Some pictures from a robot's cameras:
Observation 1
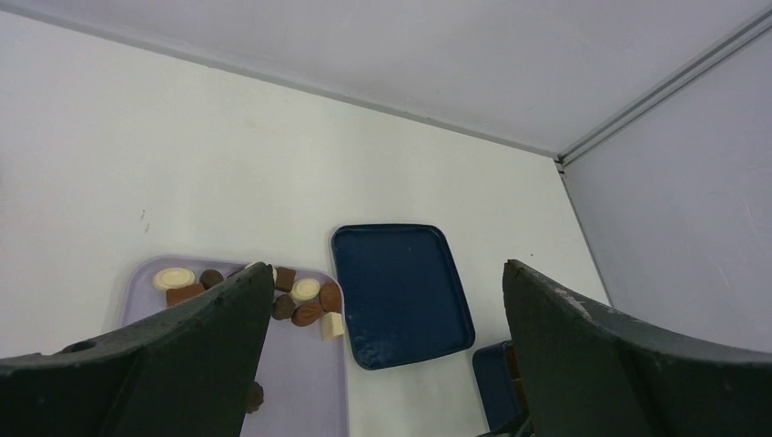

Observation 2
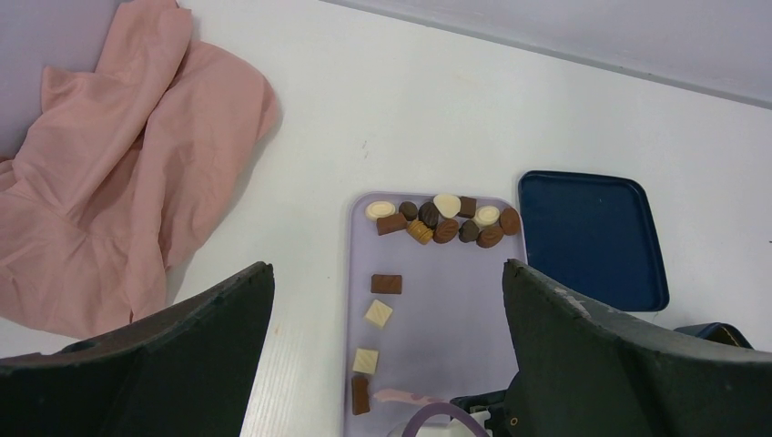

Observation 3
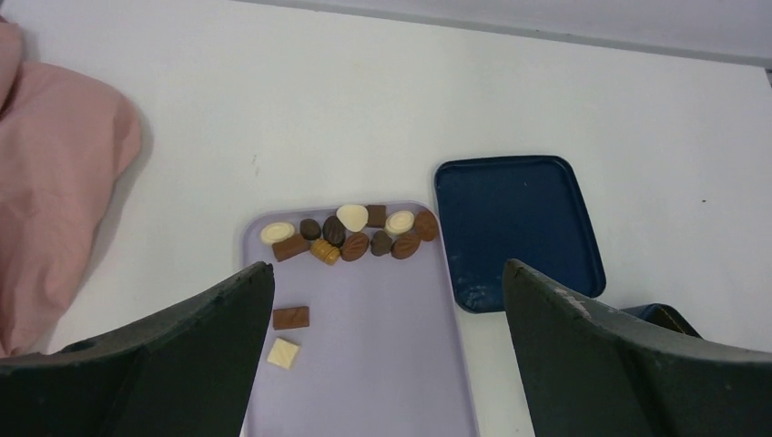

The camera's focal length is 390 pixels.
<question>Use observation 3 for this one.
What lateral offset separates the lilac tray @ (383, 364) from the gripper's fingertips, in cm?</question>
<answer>Left: 0.7 cm.</answer>
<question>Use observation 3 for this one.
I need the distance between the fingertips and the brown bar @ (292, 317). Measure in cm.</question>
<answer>Around 27.6 cm.</answer>
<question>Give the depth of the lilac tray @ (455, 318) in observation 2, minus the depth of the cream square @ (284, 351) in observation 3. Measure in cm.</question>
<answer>7.6 cm.</answer>
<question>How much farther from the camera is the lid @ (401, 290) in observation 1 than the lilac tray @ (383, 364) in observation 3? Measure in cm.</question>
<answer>12.2 cm.</answer>
